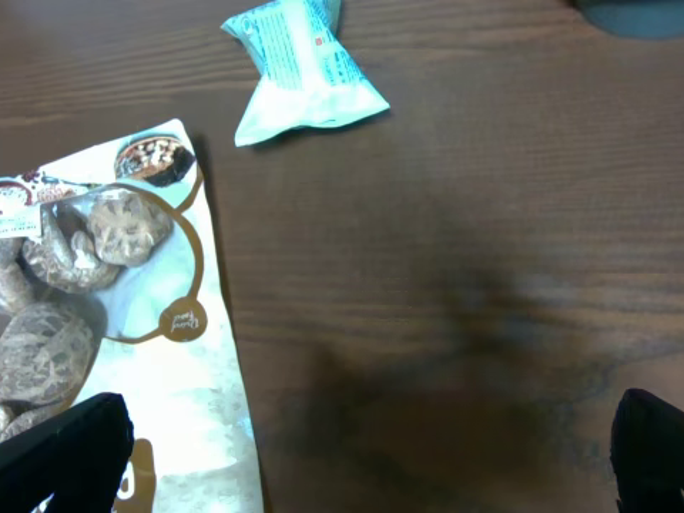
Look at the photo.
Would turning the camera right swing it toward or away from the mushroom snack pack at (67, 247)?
away from
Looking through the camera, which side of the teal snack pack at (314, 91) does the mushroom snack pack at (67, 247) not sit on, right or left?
right
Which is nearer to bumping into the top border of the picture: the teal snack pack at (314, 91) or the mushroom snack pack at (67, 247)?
the teal snack pack
